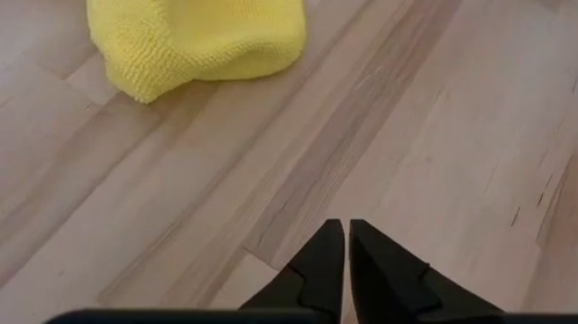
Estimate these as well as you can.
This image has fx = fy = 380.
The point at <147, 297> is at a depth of 16 centimeters.
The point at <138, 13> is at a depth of 15 centimeters.
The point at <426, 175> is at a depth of 20 centimeters.
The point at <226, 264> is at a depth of 17 centimeters.
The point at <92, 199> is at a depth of 17 centimeters.
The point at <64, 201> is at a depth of 17 centimeters.
